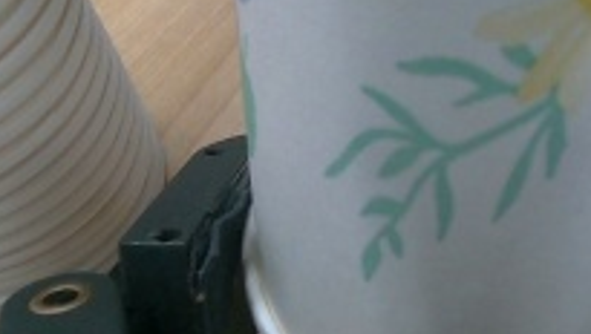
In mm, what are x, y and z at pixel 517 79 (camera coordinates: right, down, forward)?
(18, -7, 48)

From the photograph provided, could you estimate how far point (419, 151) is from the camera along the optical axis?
5.3 centimetres

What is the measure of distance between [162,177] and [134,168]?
0.67 inches

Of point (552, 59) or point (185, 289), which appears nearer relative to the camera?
point (552, 59)

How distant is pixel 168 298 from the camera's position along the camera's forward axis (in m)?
0.079

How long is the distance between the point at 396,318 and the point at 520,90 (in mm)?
28

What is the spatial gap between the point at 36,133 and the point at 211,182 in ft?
0.178

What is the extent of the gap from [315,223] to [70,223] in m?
0.101

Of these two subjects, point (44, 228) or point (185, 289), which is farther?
point (44, 228)

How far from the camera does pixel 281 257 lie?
72mm

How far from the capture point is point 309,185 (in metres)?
0.061

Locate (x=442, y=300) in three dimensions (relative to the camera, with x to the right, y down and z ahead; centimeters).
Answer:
(1.5, 1.3, 6.1)

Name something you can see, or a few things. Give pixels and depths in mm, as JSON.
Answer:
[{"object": "single paper cup", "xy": [488, 133], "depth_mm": 50}]

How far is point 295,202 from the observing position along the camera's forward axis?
0.210 ft

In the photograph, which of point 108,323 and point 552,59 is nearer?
point 552,59

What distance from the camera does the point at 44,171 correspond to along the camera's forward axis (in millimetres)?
137

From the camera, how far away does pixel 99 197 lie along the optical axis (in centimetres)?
15.4

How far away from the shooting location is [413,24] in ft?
0.155
